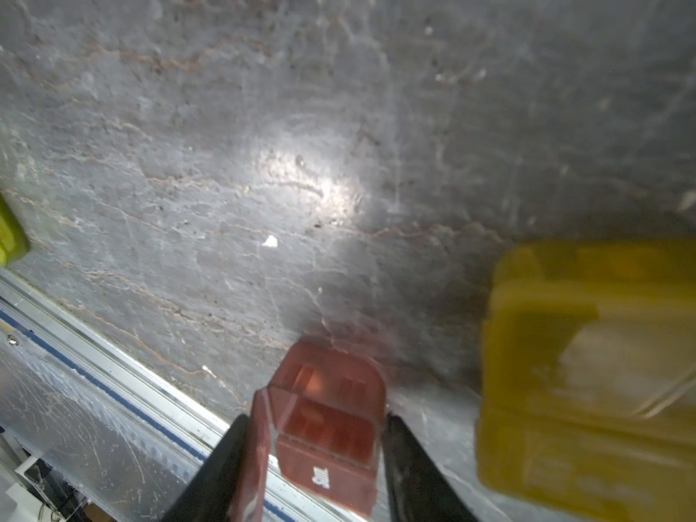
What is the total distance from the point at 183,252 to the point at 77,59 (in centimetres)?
6.4

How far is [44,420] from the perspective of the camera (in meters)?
0.328

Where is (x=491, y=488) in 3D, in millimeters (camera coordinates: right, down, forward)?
(35, 53, 76)

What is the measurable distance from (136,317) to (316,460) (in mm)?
119

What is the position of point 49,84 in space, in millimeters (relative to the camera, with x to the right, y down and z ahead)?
(-102, -56, 90)

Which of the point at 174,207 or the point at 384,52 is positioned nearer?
the point at 384,52

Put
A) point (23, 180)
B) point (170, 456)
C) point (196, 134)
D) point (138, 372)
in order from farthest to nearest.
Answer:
point (170, 456)
point (138, 372)
point (23, 180)
point (196, 134)

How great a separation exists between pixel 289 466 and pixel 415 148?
0.097 m

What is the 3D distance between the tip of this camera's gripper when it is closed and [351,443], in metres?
0.011

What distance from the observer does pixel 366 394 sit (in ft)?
0.312

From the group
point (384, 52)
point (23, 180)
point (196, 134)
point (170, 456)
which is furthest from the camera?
point (170, 456)

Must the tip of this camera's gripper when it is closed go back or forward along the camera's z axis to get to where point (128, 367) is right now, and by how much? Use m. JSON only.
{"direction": "forward", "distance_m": 0.082}

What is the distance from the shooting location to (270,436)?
3.56 inches

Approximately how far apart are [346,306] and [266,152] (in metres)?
0.050

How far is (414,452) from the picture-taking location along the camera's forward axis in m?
0.078

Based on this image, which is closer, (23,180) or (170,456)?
(23,180)

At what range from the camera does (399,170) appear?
0.235ft

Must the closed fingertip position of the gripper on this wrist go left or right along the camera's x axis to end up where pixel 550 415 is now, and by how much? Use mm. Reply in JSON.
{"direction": "right", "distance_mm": 48}

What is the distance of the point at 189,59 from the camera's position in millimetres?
73

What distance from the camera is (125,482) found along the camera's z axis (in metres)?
0.327

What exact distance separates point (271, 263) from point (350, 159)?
43 mm

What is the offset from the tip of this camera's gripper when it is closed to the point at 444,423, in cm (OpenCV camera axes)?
(4.2, 0.3, 1.2)

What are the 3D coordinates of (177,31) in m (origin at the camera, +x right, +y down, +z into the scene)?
(-0.044, -0.055, 0.071)

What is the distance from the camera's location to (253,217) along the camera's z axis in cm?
9.1

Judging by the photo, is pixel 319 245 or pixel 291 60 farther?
pixel 319 245

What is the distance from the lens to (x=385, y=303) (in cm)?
9.1

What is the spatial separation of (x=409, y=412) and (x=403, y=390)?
0.035 feet
